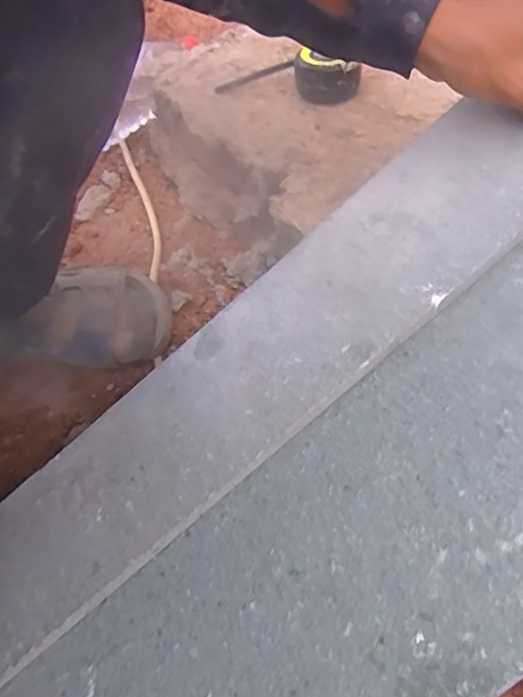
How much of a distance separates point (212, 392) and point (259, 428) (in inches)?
1.96

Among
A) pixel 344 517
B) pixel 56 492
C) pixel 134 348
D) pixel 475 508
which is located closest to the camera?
pixel 475 508

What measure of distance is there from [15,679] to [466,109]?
0.526 meters

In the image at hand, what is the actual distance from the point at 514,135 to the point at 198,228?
0.377 meters

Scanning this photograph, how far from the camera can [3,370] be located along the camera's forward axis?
56.3 centimetres

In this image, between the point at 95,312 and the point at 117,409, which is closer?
the point at 117,409

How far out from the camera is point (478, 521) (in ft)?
0.906

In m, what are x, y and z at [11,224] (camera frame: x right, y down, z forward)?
(-0.152, -0.076, 0.326)

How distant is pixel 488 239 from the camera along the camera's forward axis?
0.325m

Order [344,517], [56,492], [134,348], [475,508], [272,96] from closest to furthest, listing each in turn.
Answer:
[475,508] → [344,517] → [56,492] → [134,348] → [272,96]

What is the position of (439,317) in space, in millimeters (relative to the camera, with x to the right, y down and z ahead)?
(119, -20, 332)

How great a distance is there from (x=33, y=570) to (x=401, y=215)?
371mm

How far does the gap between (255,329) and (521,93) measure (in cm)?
23.3

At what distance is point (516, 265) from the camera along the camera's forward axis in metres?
0.322

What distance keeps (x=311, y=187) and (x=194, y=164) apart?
233mm

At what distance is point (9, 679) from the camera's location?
0.369m

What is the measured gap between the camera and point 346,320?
13.79 inches

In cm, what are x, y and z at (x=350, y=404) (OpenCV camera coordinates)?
(6.0, 3.7, 33.8)

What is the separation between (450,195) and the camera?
0.351 metres

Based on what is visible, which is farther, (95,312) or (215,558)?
(95,312)

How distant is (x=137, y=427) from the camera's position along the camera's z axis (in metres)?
0.393

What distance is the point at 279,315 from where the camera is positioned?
1.237 ft

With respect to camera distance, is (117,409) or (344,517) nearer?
(344,517)
